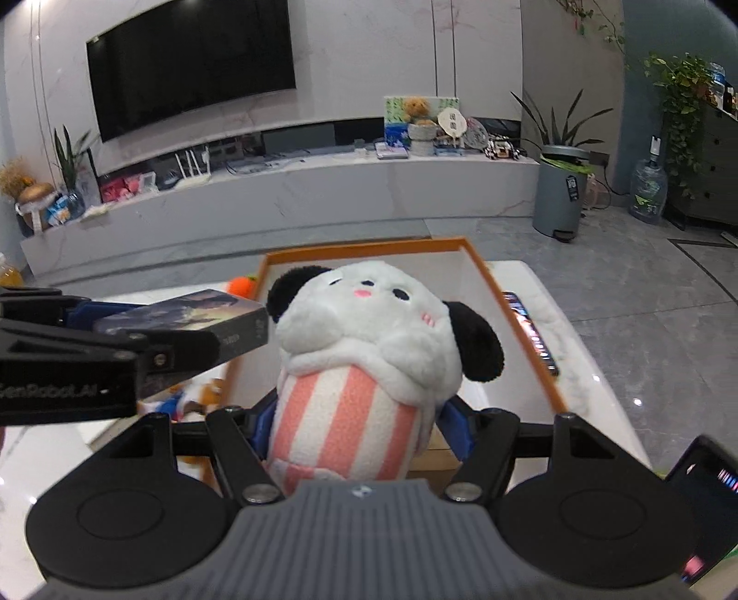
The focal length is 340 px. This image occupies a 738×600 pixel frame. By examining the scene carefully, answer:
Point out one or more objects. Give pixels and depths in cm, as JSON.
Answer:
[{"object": "white plush panda", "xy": [369, 365], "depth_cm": 10.0}]

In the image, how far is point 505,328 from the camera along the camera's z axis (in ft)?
0.882

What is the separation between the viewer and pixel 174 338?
0.129 metres

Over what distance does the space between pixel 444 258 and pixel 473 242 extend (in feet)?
3.895

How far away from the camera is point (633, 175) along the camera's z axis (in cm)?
163.9

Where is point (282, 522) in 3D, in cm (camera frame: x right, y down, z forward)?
(-1.4, 3.5, 4.8)

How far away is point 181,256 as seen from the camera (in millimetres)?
1569

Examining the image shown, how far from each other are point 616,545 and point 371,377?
7.9 cm

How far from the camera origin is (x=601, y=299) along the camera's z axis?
1092 mm

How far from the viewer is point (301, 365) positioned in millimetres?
104

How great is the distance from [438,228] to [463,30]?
43.15 inches

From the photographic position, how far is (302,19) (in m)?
1.231

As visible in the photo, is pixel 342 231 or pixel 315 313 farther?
pixel 342 231

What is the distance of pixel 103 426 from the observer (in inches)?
10.89

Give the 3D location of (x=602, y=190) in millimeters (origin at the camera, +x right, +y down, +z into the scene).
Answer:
(1565, -783, 1783)

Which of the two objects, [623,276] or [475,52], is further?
[475,52]

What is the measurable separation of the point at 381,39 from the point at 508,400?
1.767 meters

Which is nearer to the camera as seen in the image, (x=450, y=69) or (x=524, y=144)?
(x=450, y=69)
